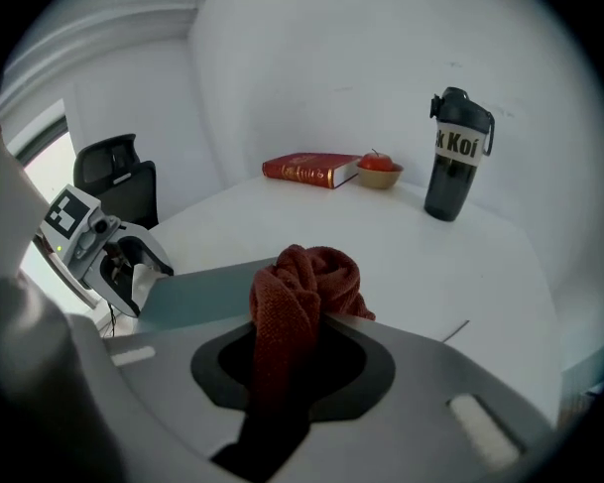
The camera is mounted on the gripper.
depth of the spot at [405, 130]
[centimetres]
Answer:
approx. 28.8 centimetres
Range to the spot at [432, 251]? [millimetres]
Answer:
approx. 170 millimetres
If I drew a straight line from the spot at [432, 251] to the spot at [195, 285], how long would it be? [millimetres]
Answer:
approx. 312 millimetres
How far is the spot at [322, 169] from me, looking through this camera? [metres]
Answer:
approx. 0.336 metres
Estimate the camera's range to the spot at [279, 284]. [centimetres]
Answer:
approx. 8.6 centimetres
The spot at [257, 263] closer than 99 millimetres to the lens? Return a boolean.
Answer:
false
